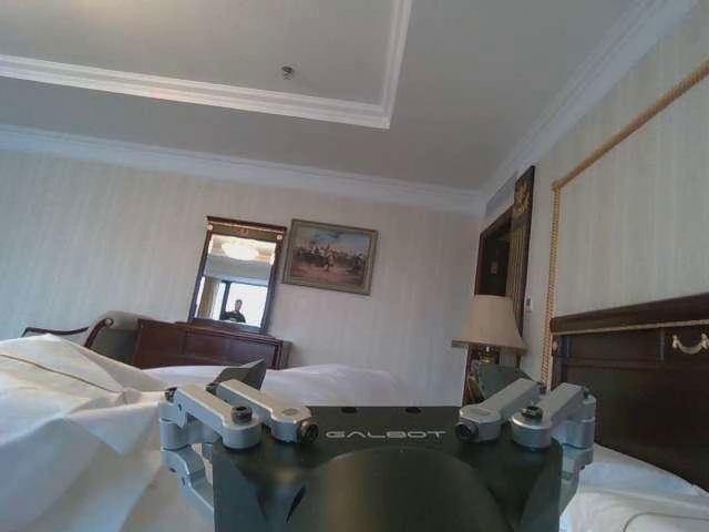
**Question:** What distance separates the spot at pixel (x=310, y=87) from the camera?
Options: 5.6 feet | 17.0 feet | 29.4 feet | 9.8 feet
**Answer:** 9.8 feet

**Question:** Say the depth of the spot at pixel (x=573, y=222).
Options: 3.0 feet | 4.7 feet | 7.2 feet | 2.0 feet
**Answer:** 7.2 feet

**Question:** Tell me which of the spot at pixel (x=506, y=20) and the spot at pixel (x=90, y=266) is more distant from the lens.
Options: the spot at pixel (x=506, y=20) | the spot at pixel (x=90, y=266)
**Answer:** the spot at pixel (x=90, y=266)

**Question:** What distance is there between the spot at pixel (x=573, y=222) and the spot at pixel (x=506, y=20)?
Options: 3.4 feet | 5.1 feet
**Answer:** 3.4 feet

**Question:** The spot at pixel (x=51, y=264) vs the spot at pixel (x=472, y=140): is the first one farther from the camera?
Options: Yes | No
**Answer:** Yes

